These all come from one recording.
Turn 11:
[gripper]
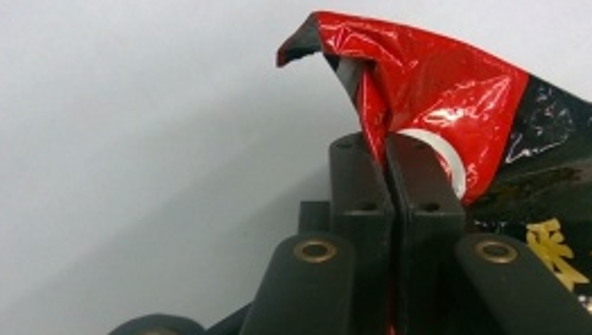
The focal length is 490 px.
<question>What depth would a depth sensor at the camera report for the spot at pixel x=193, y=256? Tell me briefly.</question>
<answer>Close to 14.7 centimetres.</answer>
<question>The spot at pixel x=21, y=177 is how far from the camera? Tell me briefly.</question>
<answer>14.9 centimetres from the camera.</answer>
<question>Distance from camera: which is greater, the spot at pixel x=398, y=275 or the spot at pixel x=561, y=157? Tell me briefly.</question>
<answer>That would be the spot at pixel x=561, y=157.</answer>
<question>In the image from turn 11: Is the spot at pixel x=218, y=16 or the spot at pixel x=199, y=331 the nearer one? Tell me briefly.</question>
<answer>That would be the spot at pixel x=199, y=331.</answer>
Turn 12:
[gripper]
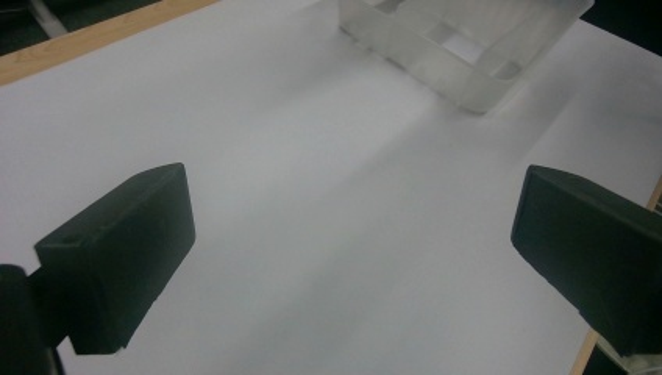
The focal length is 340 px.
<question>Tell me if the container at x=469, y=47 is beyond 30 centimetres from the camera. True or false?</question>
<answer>True</answer>
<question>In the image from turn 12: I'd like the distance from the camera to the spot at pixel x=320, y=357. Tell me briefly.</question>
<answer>Looks like 21.9 centimetres.</answer>
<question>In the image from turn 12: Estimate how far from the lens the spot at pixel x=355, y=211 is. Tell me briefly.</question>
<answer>Around 28.2 centimetres.</answer>
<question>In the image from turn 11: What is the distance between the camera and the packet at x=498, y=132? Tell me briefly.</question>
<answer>Somewhere near 12.5 centimetres.</answer>
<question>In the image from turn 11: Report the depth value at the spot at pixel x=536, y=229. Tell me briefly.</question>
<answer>Close to 12.5 centimetres.</answer>
